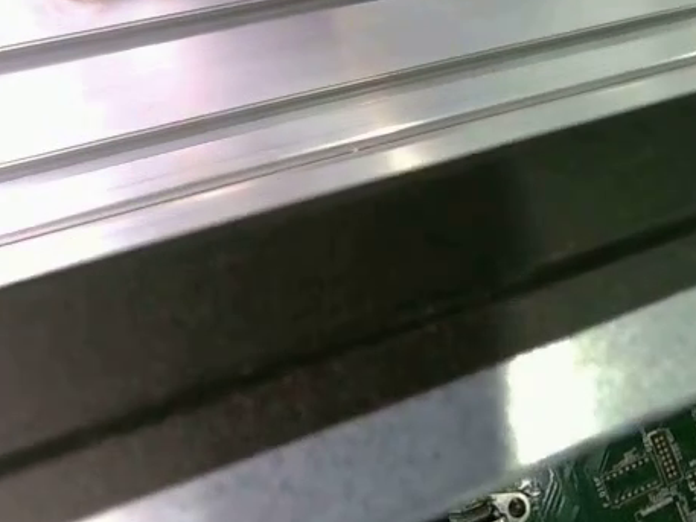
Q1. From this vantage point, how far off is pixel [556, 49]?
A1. about 9in

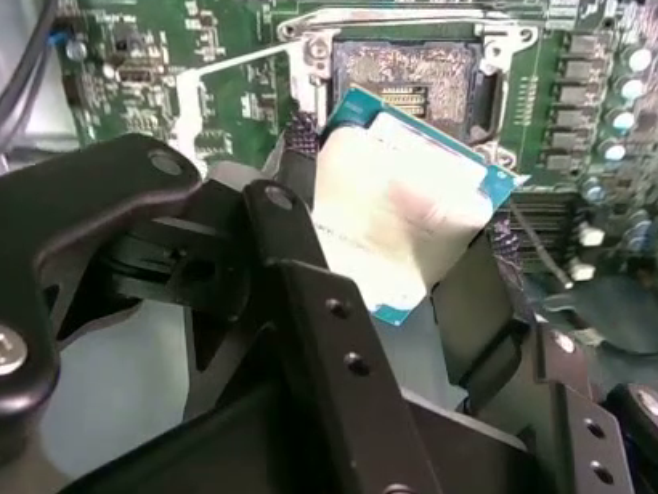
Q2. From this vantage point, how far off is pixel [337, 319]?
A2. about 3in

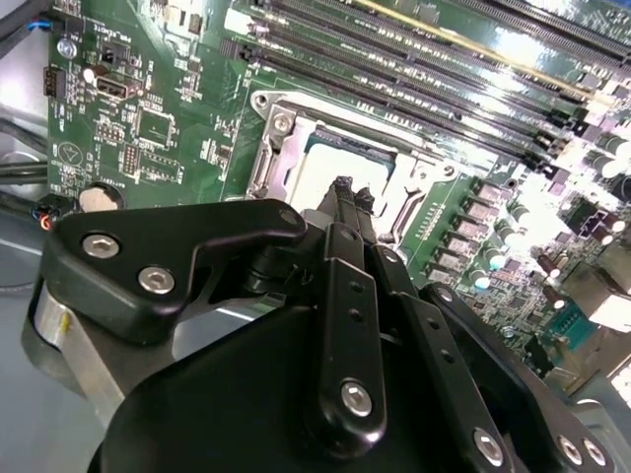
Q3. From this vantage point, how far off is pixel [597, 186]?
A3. about 7in

